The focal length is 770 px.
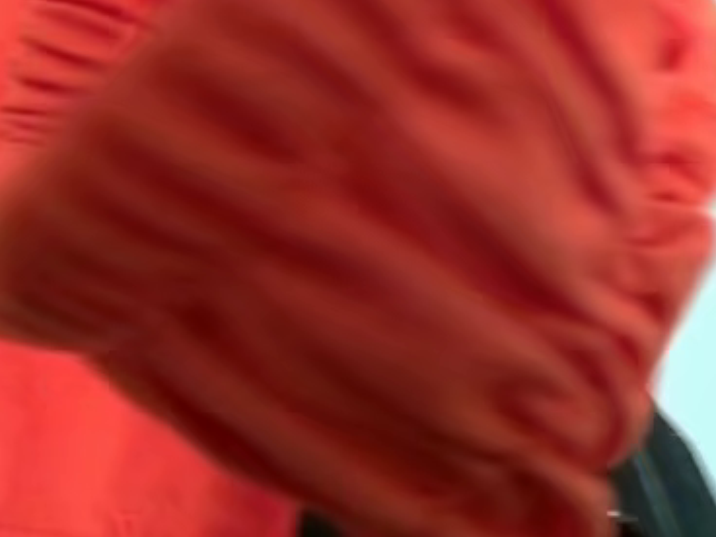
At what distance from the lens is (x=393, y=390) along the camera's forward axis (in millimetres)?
71

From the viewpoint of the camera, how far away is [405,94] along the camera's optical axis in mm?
77

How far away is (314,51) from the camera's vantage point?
0.253ft

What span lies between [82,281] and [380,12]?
1.62 inches

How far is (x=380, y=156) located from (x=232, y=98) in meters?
0.02

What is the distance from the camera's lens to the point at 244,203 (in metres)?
0.08

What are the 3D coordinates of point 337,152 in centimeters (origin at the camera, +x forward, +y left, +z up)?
(7.9, 0.2, 1.2)

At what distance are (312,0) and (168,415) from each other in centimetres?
4.6

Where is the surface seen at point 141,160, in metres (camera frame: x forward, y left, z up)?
(0.076, 0.021, 0.011)

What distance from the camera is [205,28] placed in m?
0.08

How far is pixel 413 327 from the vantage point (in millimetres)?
72

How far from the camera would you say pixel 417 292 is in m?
0.07

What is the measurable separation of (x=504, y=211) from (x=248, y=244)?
1.04 inches

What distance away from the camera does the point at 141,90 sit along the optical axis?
7.4 centimetres

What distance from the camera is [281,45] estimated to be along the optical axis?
7.7 centimetres

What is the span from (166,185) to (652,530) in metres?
0.06

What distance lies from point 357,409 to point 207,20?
41mm

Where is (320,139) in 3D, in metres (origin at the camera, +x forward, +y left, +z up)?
(0.079, 0.004, 0.013)
